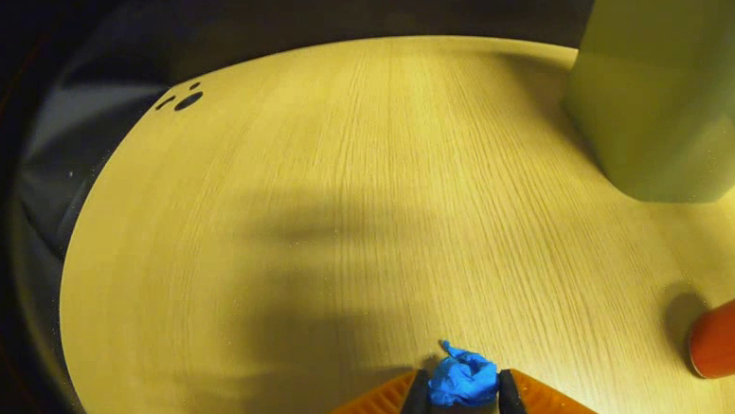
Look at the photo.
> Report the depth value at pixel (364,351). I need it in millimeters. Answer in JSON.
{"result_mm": 149}
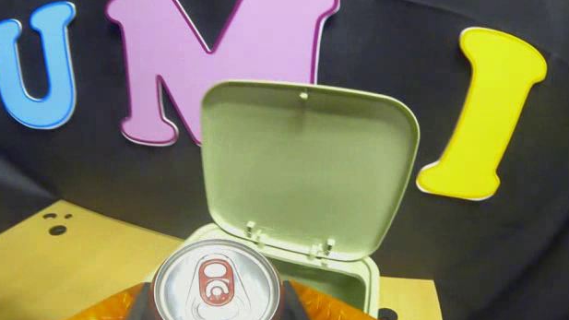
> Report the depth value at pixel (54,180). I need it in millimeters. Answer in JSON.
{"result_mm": 607}
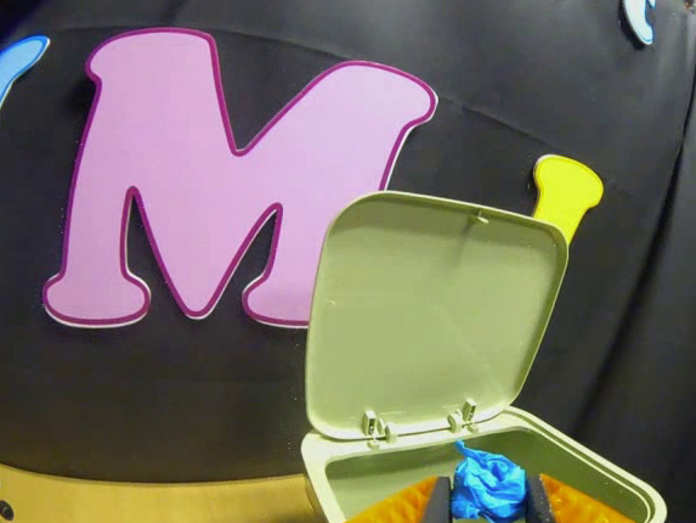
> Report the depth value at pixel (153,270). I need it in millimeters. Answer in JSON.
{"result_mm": 327}
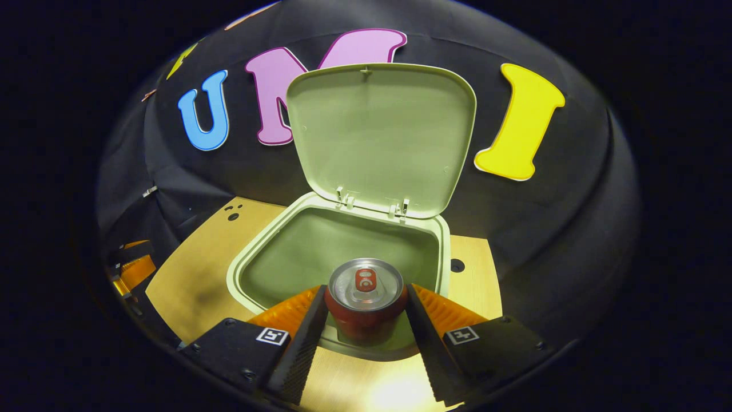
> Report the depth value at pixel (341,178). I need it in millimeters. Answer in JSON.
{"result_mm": 229}
